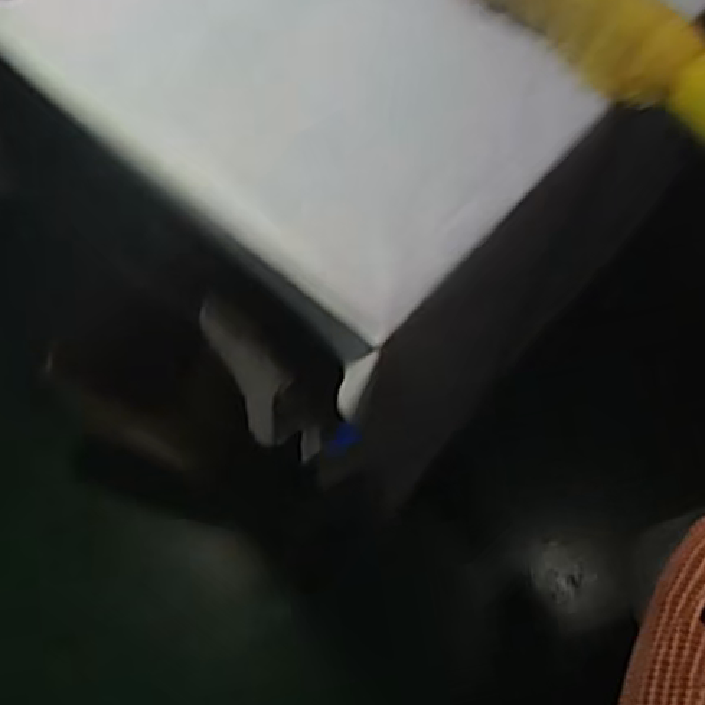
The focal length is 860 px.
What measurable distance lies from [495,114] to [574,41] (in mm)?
102

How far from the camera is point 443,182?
81.8 centimetres

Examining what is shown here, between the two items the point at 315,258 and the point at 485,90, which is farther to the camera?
the point at 485,90

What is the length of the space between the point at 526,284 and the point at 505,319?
5.3 cm

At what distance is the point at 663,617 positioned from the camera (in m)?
0.487

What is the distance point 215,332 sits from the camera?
1.184 meters

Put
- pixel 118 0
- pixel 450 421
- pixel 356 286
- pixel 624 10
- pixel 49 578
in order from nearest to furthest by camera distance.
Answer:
pixel 356 286, pixel 624 10, pixel 118 0, pixel 450 421, pixel 49 578

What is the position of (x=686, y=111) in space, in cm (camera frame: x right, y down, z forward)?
(31.3, -22.5, 79.9)

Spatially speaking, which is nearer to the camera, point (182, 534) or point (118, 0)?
point (118, 0)

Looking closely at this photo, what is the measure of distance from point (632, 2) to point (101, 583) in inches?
47.67

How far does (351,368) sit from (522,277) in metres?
0.380

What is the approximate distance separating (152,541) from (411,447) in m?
0.587

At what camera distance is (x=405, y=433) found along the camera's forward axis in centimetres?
111.9

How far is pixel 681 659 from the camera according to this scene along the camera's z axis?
1.467 feet

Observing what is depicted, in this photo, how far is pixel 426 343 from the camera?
41.79 inches

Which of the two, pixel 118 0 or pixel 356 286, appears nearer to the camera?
pixel 356 286

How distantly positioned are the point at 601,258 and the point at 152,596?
0.939 meters

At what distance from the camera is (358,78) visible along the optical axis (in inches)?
34.86

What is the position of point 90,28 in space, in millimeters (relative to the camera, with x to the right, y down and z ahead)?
(-277, -343, 938)

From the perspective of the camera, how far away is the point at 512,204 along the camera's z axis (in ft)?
2.598

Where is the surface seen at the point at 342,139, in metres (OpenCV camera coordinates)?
(-0.009, -0.206, 0.843)

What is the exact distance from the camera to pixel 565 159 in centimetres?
81.4

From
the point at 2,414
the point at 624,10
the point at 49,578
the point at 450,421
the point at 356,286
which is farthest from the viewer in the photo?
the point at 2,414
